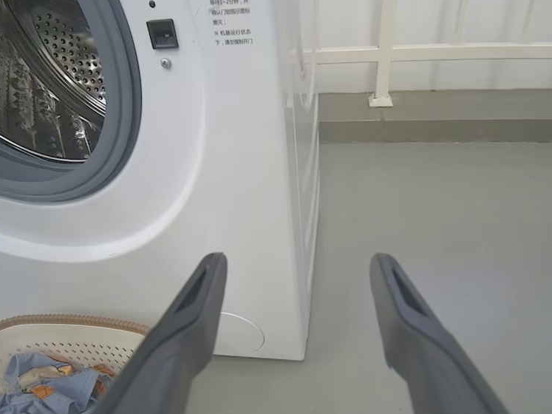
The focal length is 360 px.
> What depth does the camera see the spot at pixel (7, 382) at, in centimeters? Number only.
48.1
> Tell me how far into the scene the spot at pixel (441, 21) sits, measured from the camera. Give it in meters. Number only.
0.981
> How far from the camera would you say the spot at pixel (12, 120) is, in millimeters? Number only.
553
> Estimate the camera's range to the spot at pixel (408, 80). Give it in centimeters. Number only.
113.1
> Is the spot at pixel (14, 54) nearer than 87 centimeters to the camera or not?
yes
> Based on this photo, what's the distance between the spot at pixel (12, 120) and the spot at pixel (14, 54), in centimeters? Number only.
12.0
